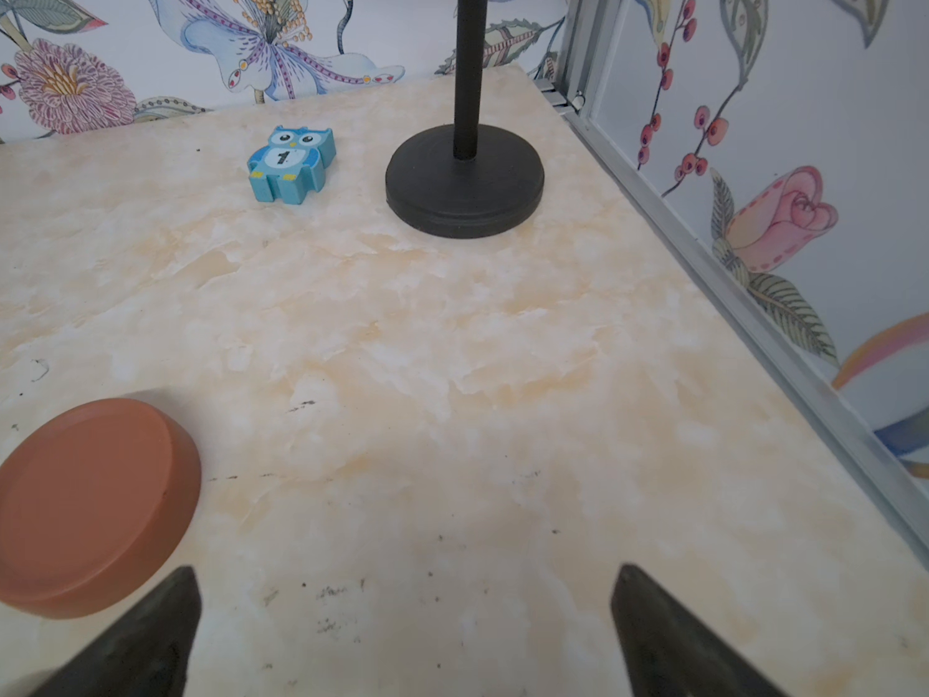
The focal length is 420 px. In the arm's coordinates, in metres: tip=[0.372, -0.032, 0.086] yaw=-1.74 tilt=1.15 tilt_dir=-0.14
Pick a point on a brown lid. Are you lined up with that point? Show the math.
Brown lid: at (85, 505)
Where the gripper would land if it went straight down: (418, 645)
Gap right in the image ≈ -0.137 m
Gap up in the image ≈ 0.043 m
Image right, in the arm's axes = (cos(yaw), sin(yaw)) = (cos(-1.74), sin(-1.74)) = (-0.168, -0.986)
Image up, in the arm's axes = (-sin(yaw), cos(yaw)) = (0.986, -0.168)
Move = gap right * image right + gap up * image up = -0.137 * (-0.168, -0.986) + 0.043 * (0.986, -0.168) = (0.065, 0.128) m
Target = tip + move = (0.372, -0.032) + (0.065, 0.128) = (0.437, 0.096) m
Distance to move = sqrt(0.065^2 + 0.128^2) = 0.144 m
Lined up (within 0.02 m)? 0.144 >= 0.02, so no
